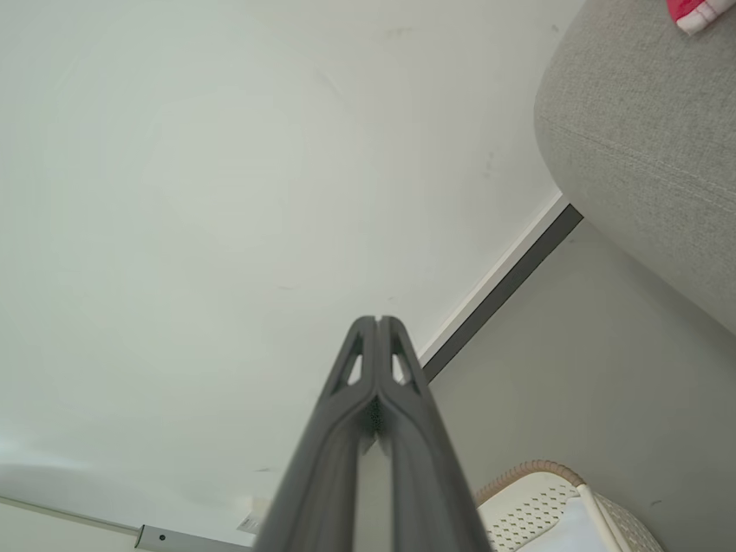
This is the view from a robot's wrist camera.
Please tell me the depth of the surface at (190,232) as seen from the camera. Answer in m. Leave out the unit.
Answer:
0.684
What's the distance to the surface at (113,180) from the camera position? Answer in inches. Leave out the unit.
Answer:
25.1
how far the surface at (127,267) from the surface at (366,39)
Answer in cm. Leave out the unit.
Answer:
51.1
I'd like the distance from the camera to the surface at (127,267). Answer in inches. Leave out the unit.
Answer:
27.8
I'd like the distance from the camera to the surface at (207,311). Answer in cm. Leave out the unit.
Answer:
75.7
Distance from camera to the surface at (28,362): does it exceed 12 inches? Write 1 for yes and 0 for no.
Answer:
1
